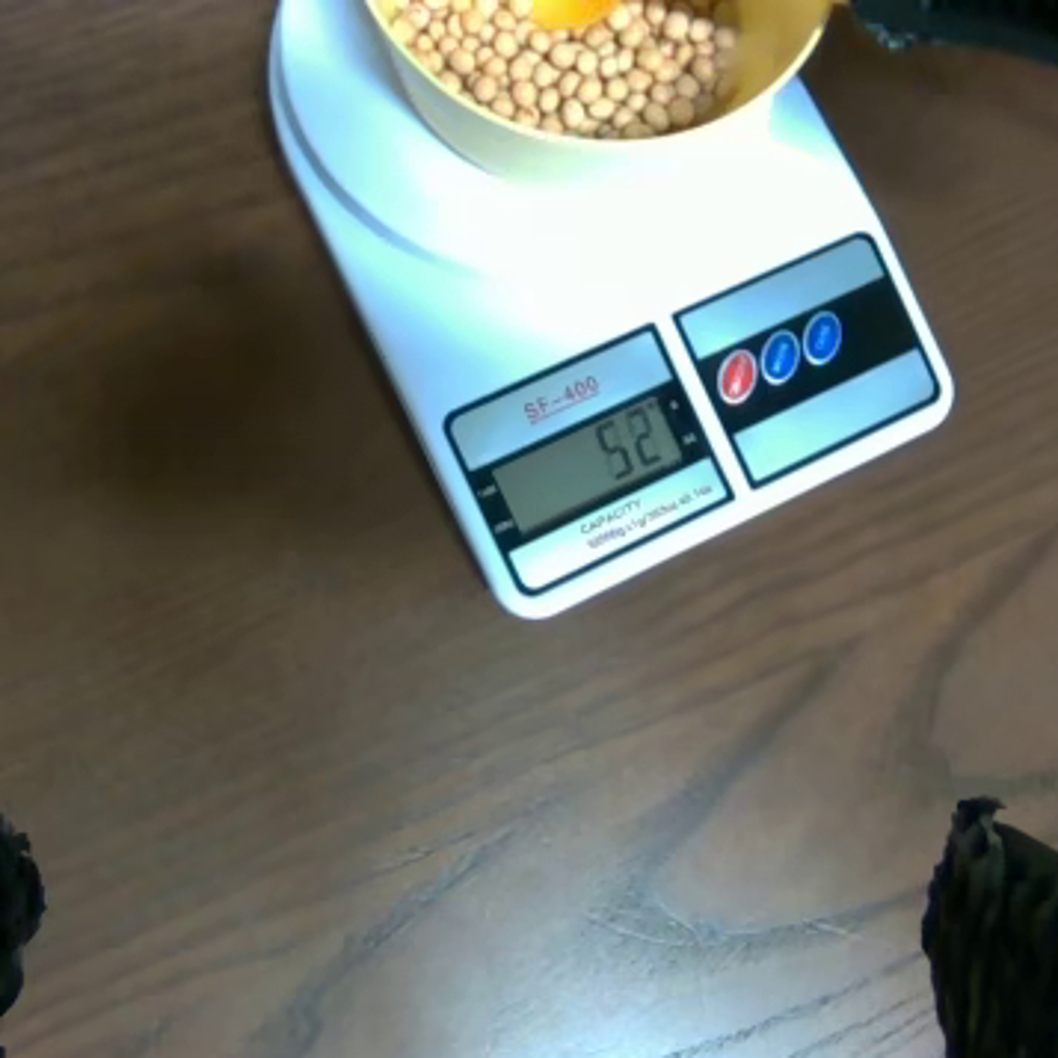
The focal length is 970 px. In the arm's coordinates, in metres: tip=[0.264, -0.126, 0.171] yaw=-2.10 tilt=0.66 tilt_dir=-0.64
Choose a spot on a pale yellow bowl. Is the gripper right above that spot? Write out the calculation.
Pale yellow bowl: pixel (517, 149)
Going straight down, the gripper lands at: (435, 782)
Gap right in the image: about 0.014 m
Gap up in the image: about 0.147 m
Image right, in the arm's axes = (cos(yaw), sin(yaw)) = (cos(-2.10), sin(-2.10)) = (-0.505, -0.863)
Image up, in the arm's axes = (-sin(yaw), cos(yaw)) = (0.863, -0.505)
Move = gap right * image right + gap up * image up = 0.014 * (-0.505, -0.863) + 0.147 * (0.863, -0.505) = (0.120, -0.086) m
New position = tip + move = (0.264, -0.126) + (0.120, -0.086) = (0.384, -0.212) m
Distance to move = sqrt(0.120^2 + (-0.086)^2) = 0.148 m
Lined up (within 0.02 m)? 0.148 >= 0.02, so no
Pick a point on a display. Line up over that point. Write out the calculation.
Display: pixel (620, 448)
Going straight down, the gripper lands at: (435, 782)
Gap right in the image: about 0.049 m
Gap up in the image: about 0.092 m
Image right, in the arm's axes = (cos(yaw), sin(yaw)) = (cos(-2.10), sin(-2.10)) = (-0.505, -0.863)
Image up, in the arm's axes = (-sin(yaw), cos(yaw)) = (0.863, -0.505)
Move = gap right * image right + gap up * image up = 0.049 * (-0.505, -0.863) + 0.092 * (0.863, -0.505) = (0.055, -0.089) m
New position = tip + move = (0.264, -0.126) + (0.055, -0.089) = (0.319, -0.215) m
Distance to move = sqrt(0.055^2 + (-0.089)^2) = 0.105 m
Lined up already (within 0.02 m)? 0.105 >= 0.02, so no
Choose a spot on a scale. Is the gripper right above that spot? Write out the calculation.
Scale: pixel (659, 354)
Going straight down, the gripper lands at: (435, 782)
Gap right in the image: about 0.060 m
Gap up in the image: about 0.120 m
Image right, in the arm's axes = (cos(yaw), sin(yaw)) = (cos(-2.10), sin(-2.10)) = (-0.505, -0.863)
Image up, in the arm's axes = (-sin(yaw), cos(yaw)) = (0.863, -0.505)
Move = gap right * image right + gap up * image up = 0.060 * (-0.505, -0.863) + 0.120 * (0.863, -0.505) = (0.073, -0.112) m
New position = tip + move = (0.264, -0.126) + (0.073, -0.112) = (0.337, -0.238) m
Distance to move = sqrt(0.073^2 + (-0.112)^2) = 0.134 m
Lined up (within 0.02 m)? 0.134 >= 0.02, so no
